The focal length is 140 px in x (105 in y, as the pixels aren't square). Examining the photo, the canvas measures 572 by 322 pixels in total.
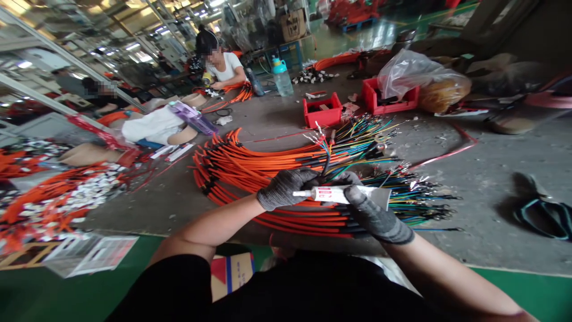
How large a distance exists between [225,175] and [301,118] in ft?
1.847

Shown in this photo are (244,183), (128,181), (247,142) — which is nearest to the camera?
(244,183)

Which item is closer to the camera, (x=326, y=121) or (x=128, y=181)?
(x=326, y=121)

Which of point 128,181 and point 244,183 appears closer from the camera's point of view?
point 244,183

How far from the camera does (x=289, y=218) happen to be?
1.371 feet

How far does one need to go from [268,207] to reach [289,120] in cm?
68.1

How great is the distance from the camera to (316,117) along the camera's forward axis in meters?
0.617

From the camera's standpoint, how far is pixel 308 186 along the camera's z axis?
256 mm

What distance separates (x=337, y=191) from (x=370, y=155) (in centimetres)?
38.9

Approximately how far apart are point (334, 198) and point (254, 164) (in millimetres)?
411

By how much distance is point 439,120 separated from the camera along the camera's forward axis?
0.534m

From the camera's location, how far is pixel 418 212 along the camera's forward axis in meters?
0.346

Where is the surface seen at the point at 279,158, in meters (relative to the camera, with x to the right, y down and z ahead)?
(-0.017, -0.019, 0.542)

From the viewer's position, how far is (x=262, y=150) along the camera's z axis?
25.77 inches

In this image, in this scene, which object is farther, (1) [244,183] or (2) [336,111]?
(2) [336,111]

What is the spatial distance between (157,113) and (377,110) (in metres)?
1.116

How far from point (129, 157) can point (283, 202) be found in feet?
4.221

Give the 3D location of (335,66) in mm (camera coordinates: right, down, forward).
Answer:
(470, -1150, 1270)

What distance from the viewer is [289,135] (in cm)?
68.9

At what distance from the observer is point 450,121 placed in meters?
0.516

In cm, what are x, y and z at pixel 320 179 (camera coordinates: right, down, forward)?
(6.7, 4.3, 25.7)

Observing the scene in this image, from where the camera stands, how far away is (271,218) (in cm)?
43.4

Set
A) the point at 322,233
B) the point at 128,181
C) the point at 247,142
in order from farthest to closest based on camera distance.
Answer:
the point at 128,181 → the point at 247,142 → the point at 322,233
